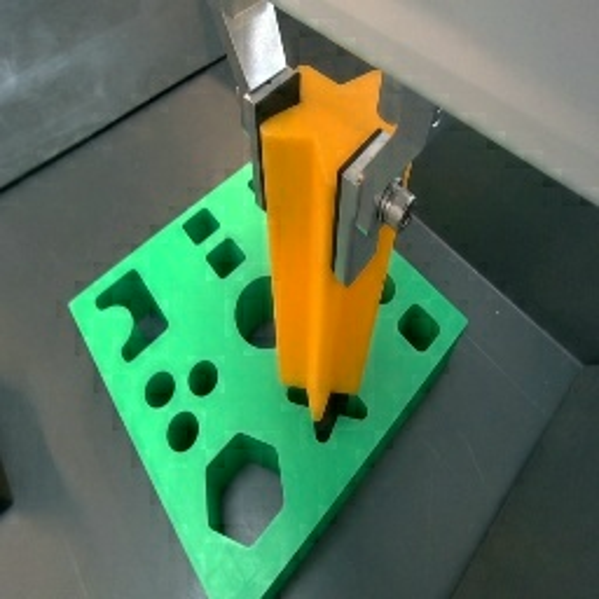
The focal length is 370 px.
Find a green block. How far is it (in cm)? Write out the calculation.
Pixel: (174, 384)
Edge pixels: (106, 276), (363, 471)
Size in pixels = √((363 − 106)² + (471 − 276)²) = 323 px
Real size ≈ 23.9 cm
Distance from the camera = focal length × real size / size in pixels = 370 × 23.9 / 323 = 27.4 cm
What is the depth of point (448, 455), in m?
0.287
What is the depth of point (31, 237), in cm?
40.4
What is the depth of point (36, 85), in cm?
45.1
